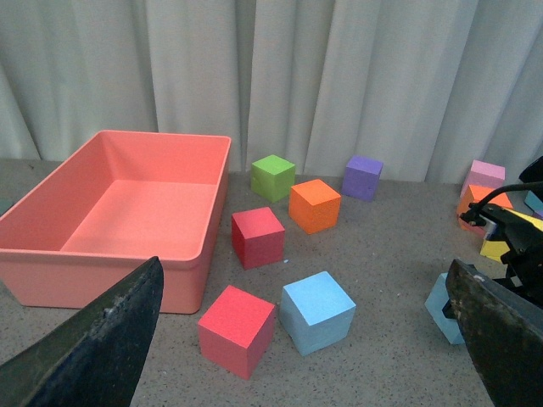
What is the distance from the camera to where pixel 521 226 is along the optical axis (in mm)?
344

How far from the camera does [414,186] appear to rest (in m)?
0.72

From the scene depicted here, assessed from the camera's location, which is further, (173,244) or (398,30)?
(398,30)

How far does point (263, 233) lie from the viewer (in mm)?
463

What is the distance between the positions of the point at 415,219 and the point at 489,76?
0.960ft

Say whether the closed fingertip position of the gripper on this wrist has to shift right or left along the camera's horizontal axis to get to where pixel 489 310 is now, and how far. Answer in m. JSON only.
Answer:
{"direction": "right", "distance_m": 0.043}

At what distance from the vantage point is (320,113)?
644 mm

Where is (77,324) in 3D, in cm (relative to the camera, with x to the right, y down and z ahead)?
(-4.0, 2.4, 7.0)

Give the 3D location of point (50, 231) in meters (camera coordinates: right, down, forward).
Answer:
(-0.307, 0.032, 0.467)

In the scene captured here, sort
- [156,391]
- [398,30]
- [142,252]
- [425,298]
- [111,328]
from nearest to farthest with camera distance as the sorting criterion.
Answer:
[111,328] < [156,391] < [425,298] < [142,252] < [398,30]

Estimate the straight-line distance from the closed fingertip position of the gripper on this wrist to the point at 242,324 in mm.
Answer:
261

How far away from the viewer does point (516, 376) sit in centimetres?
7.5

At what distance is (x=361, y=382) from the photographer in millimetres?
356

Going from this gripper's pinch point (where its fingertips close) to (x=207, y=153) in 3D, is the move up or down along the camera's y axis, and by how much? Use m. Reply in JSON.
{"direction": "up", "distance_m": 0.121}

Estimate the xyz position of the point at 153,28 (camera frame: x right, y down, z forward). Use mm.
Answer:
(-201, -310, 579)

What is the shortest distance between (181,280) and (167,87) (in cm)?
42.1

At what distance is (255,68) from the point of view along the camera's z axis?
1.942ft

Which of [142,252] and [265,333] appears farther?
[142,252]

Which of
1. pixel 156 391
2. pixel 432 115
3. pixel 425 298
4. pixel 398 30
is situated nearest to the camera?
pixel 156 391

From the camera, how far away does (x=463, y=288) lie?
3.61 inches

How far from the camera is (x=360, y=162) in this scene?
0.65 meters

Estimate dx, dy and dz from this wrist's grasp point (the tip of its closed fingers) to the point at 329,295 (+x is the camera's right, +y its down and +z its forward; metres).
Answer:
(0.055, 0.079, 0.275)

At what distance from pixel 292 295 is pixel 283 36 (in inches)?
17.03

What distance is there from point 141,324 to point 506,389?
8.8 cm

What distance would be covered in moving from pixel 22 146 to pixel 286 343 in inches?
27.08

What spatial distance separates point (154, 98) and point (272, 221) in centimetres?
37.5

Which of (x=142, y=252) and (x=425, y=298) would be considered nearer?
(x=425, y=298)
